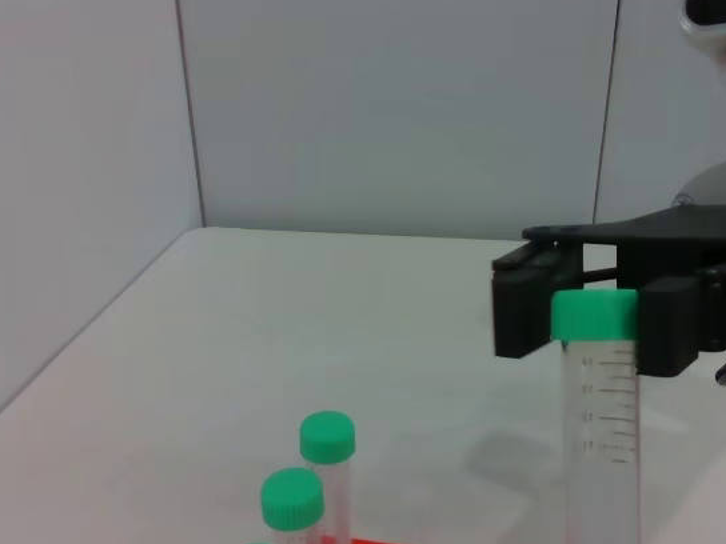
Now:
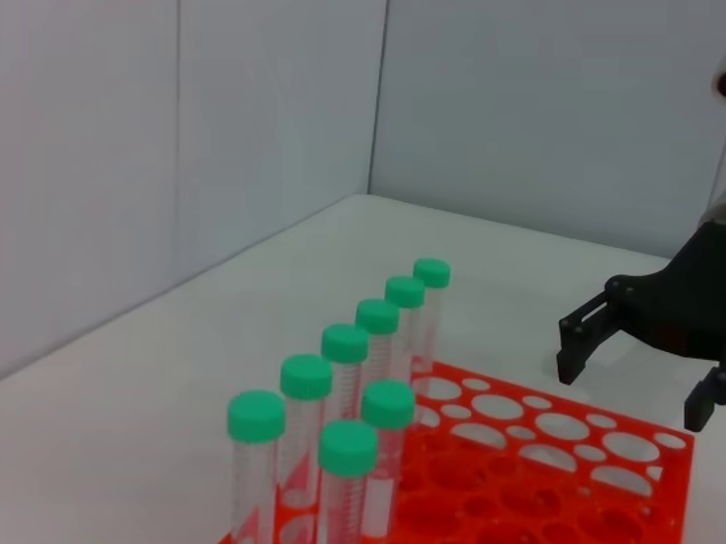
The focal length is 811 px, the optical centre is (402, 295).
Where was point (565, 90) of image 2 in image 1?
[416, 65]
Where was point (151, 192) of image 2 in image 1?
out of view
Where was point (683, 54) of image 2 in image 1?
[547, 2]
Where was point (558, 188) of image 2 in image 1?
[430, 181]
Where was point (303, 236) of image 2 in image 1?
[129, 314]
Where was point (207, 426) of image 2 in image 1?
out of view
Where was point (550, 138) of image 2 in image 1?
[409, 124]
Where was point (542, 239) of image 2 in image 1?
[423, 245]
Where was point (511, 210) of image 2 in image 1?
[380, 214]
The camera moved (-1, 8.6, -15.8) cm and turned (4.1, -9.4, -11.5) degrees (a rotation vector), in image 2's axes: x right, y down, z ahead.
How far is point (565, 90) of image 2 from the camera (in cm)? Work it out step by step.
In image 1: (416, 65)
Lens distortion: small
Corrected for the turn = (416, 65) rotated by (-4.1, 9.4, 11.5) degrees = (589, 143)
Disparity in y = 143 − 90 = 53 px
Pixels from centre = 143 − 295 = -152 px
Depth = (focal length × move down − pixels from centre × move ahead) / disparity = (811 × 8.6 − (-152) × (-15.8)) / 53 = (6974.6 − 2401.6) / 53 = 4573 / 53 = 86.3 cm
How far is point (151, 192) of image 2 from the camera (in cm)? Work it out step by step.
In image 1: out of view, so can't triangulate
Depth ≈ 59.1 cm
